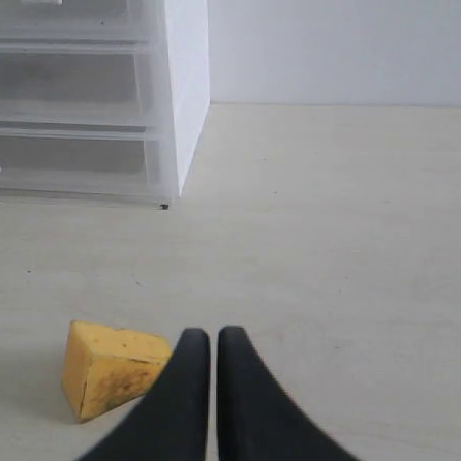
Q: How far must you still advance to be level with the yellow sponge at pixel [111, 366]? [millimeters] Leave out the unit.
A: 139
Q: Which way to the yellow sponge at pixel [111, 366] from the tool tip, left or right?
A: left
